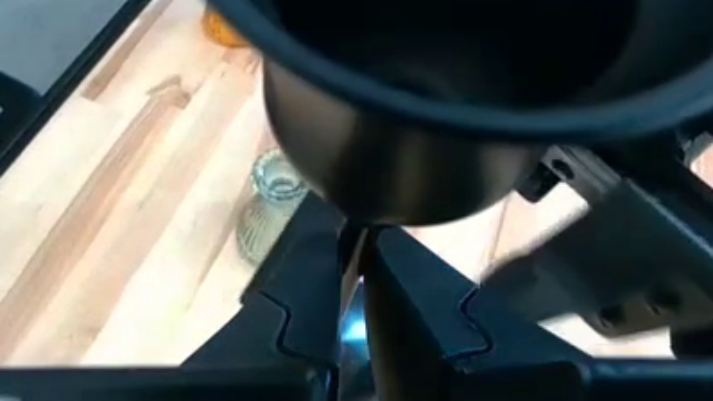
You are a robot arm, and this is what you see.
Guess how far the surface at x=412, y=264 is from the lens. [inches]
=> 3.4 in
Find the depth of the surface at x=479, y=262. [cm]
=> 45.5 cm
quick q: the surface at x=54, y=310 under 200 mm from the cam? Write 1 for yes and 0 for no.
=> 0
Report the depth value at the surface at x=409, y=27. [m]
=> 0.100 m
